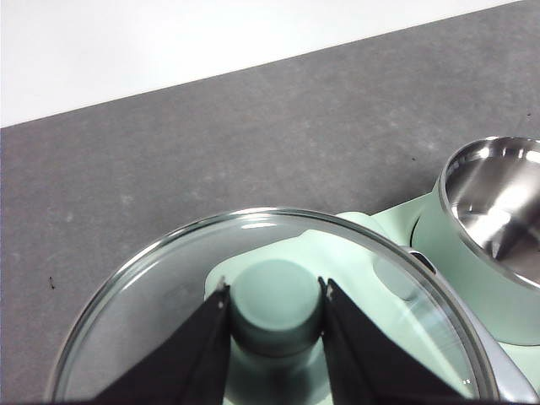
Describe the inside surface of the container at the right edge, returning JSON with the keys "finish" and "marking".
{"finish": "smooth and shiny metal", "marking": "bright reflections"}
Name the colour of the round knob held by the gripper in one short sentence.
The knob is a muted green.
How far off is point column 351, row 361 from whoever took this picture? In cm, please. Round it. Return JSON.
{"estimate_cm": 9}
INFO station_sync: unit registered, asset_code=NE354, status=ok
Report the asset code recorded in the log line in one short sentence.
The asset code is NE354.
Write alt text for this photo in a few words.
Gripper holding a glass lid above a table
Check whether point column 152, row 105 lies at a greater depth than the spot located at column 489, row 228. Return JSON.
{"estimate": true}
